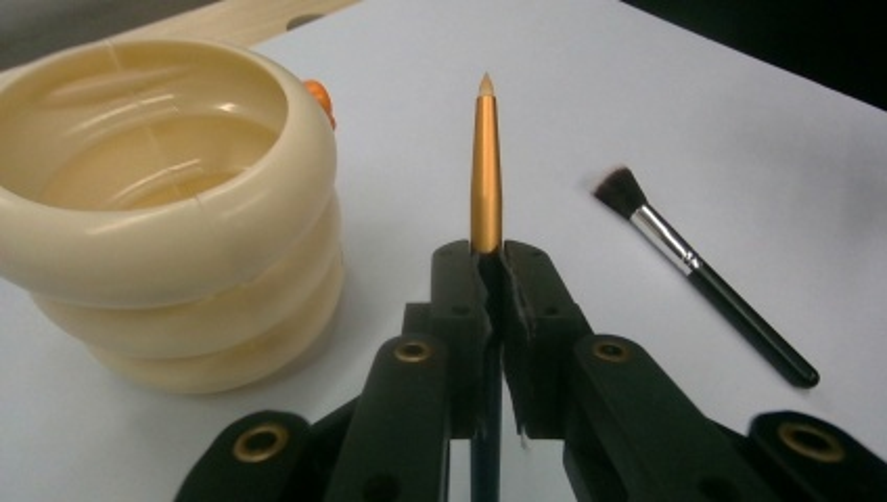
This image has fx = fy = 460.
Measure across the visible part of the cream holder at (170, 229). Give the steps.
Physical size ≈ 12.2 cm
Edge pixels: (171, 40), (171, 390)
Apparent size = 390 − 40 = 350 px
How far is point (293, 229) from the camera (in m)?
0.134
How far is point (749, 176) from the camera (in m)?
0.313
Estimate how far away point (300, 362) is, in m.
0.191
